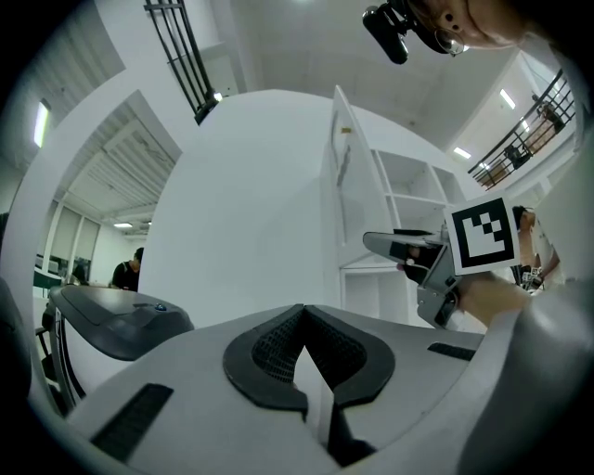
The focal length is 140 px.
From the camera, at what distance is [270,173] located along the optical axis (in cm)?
88.2

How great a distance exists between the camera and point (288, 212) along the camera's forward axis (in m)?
0.790

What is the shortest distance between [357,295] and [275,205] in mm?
664

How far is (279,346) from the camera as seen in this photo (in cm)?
7.2

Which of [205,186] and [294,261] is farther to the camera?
[205,186]

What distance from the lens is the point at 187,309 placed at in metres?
0.608

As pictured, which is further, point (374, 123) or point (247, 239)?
point (374, 123)

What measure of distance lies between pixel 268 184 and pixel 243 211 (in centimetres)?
23.6

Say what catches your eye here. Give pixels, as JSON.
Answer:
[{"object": "door", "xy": [338, 186]}]

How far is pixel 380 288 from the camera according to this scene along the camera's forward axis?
0.626 m

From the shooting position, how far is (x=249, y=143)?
999 mm

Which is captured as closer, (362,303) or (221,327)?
(221,327)

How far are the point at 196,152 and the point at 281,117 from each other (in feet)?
2.901

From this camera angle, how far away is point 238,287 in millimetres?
659

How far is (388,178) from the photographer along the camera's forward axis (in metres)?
0.849

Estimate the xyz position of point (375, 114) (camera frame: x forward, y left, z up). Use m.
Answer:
(1.242, -0.894, 1.462)

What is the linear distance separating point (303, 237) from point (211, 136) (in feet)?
4.507

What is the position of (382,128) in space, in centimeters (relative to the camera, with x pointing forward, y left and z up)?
(113.0, -86.2, 113.6)
